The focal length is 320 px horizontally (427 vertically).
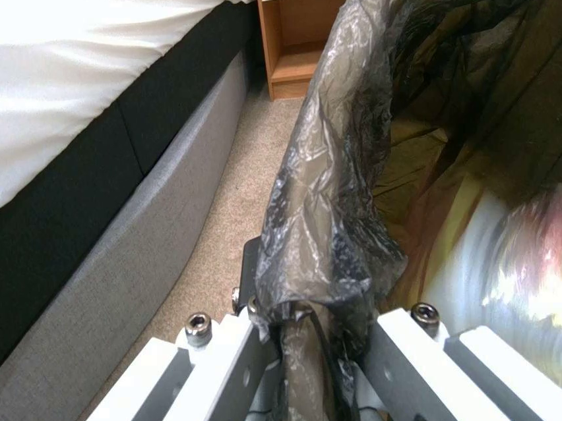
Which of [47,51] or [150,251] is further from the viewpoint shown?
[150,251]

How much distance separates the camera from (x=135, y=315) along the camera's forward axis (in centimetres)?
55.4

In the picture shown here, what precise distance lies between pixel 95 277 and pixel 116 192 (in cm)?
10.1

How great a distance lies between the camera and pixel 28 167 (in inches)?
13.79

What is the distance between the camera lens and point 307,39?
4.277 feet

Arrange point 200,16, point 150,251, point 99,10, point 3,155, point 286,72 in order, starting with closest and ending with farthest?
point 3,155, point 99,10, point 150,251, point 200,16, point 286,72

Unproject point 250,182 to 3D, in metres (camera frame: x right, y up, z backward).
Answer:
(-0.080, 0.055, -0.849)

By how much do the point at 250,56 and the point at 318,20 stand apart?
357 mm

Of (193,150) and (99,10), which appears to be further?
(193,150)

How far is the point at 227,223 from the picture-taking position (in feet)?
2.509

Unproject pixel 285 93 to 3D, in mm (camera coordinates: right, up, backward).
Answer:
(18, 315, -1155)

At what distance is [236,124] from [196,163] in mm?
294

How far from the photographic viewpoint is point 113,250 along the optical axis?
473 mm

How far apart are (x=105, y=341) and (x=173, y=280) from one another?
6.99 inches

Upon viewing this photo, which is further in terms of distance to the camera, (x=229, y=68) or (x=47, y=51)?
(x=229, y=68)

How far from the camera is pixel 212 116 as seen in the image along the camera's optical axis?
2.458 ft

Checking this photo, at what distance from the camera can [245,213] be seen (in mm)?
778

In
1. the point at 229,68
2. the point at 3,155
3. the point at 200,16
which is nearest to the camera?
the point at 3,155

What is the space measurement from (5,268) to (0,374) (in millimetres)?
89

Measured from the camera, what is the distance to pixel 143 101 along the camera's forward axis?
54.2 centimetres

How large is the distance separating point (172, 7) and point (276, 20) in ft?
2.155

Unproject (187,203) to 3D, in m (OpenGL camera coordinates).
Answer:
(-0.192, 0.011, -0.653)

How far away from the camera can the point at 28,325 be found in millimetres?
364
